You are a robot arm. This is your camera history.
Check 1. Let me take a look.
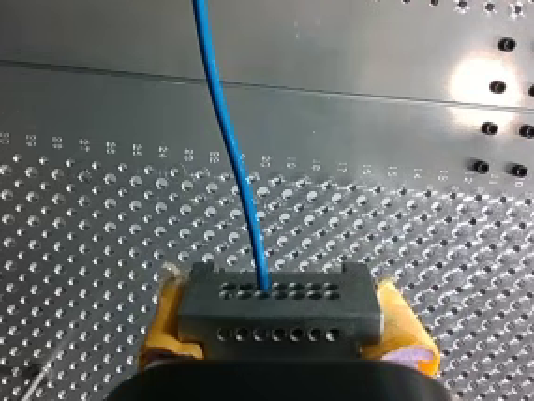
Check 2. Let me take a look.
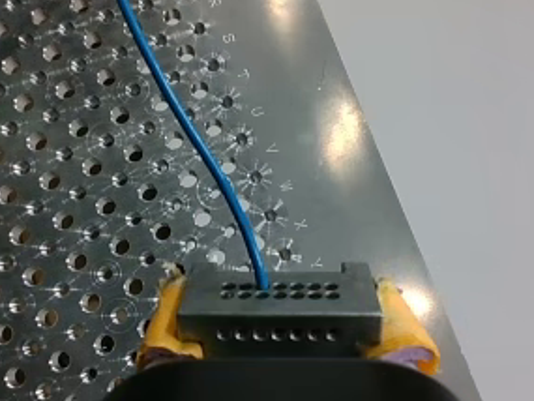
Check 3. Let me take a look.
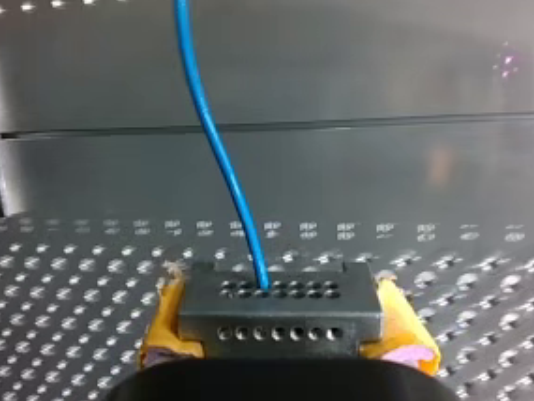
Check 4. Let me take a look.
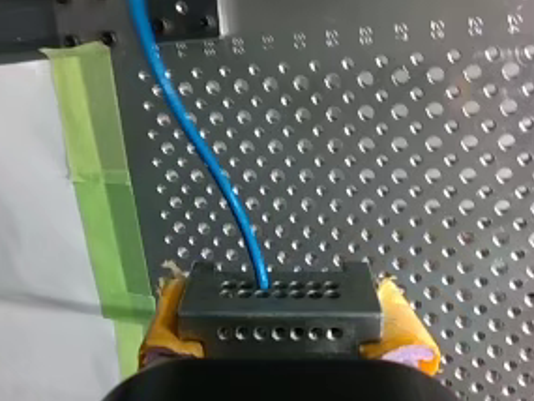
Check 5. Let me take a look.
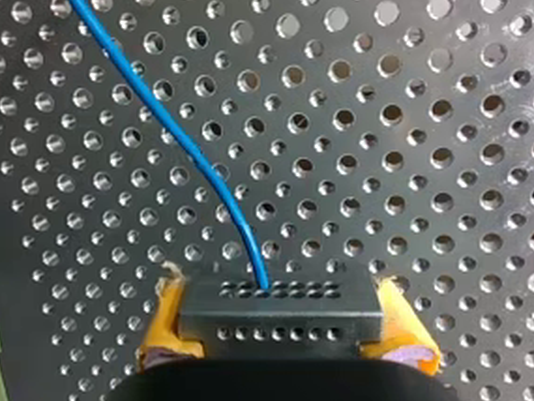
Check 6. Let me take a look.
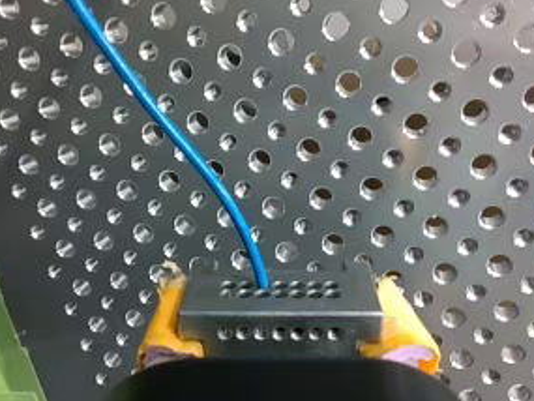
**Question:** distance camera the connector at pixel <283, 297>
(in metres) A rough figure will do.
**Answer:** 0.13 meters

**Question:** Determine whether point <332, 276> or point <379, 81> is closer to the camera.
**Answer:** point <332, 276>

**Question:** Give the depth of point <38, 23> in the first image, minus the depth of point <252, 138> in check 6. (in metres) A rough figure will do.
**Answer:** 0.19 meters

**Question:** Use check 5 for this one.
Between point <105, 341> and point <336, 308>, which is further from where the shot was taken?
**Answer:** point <105, 341>

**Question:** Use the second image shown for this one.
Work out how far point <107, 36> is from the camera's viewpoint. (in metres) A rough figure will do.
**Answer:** 0.28 meters

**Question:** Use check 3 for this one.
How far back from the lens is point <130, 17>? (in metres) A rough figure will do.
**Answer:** 0.30 meters

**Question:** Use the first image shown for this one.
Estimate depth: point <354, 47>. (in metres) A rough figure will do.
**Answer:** 0.42 meters

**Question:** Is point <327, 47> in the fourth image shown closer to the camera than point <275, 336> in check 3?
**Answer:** no

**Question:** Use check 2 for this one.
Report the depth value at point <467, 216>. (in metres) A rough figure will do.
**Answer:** 0.28 meters

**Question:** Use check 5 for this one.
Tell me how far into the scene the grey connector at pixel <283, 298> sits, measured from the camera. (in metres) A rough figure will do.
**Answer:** 0.12 meters

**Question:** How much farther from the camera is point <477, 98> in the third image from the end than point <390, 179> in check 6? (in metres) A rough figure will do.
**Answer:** 0.11 meters

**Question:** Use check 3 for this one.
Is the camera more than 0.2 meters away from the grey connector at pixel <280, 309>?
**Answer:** no

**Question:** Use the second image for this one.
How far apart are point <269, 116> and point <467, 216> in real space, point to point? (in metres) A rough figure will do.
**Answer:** 0.11 meters

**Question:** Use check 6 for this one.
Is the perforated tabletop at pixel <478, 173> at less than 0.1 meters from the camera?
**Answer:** no

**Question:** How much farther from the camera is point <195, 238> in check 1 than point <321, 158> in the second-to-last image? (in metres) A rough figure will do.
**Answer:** 0.20 meters

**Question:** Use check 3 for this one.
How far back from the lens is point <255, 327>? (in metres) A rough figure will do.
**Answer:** 0.12 meters

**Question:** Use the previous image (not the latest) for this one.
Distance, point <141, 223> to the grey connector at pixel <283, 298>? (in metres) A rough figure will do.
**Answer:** 0.17 meters

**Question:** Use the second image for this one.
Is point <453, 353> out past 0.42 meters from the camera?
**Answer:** no

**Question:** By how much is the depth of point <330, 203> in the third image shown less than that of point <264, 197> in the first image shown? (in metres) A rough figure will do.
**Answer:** 0.16 meters

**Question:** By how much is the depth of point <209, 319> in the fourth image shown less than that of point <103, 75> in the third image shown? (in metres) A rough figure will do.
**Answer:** 0.20 meters

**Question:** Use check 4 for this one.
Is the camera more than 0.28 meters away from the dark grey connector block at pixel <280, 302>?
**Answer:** no

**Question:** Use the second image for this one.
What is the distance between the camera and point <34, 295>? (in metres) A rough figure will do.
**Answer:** 0.25 meters

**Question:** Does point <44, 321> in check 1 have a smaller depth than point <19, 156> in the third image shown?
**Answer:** no

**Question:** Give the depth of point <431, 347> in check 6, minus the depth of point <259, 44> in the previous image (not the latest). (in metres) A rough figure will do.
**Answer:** -0.12 meters

